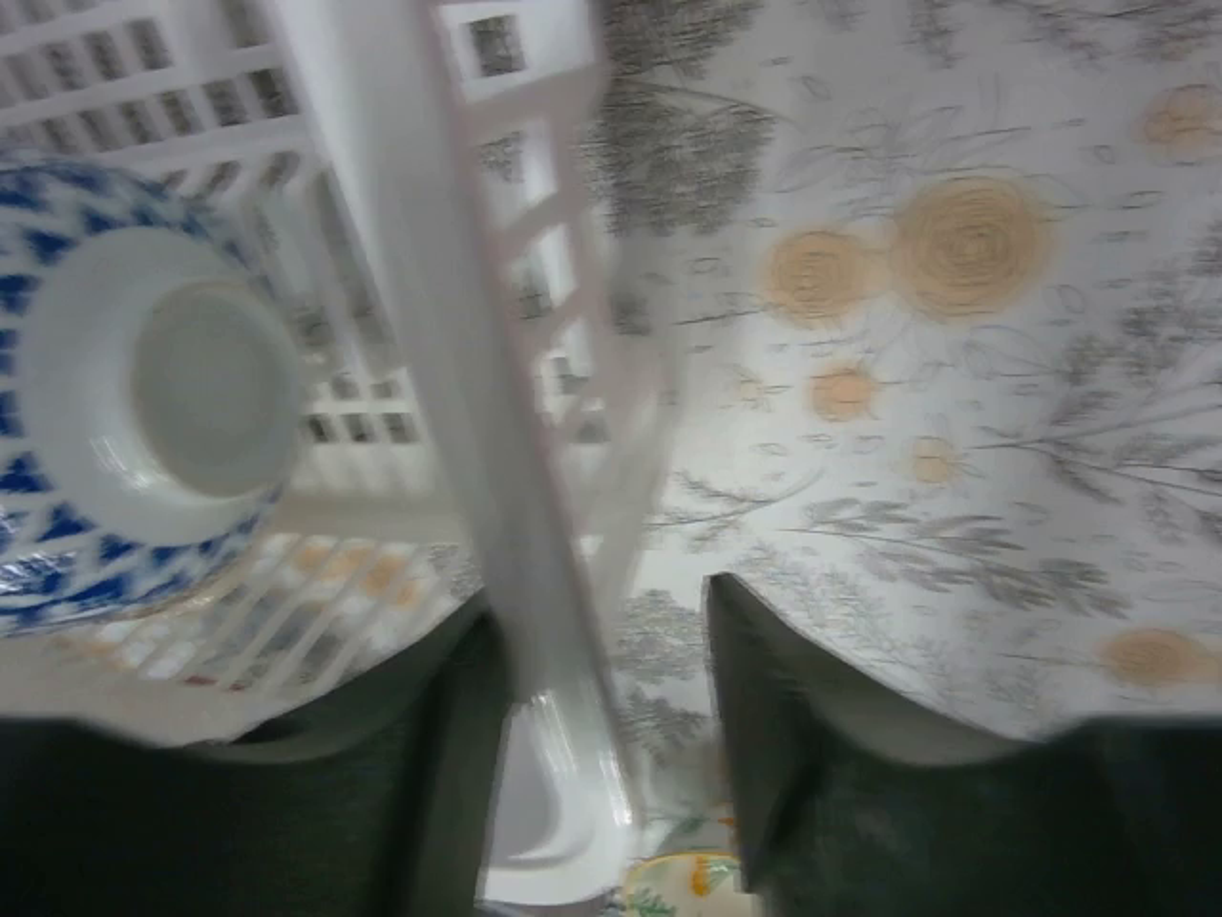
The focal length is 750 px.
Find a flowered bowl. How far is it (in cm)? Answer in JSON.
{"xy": [149, 386], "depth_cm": 15.1}
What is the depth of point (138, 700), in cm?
25.2
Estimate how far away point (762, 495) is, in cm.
26.9
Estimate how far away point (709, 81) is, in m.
0.201
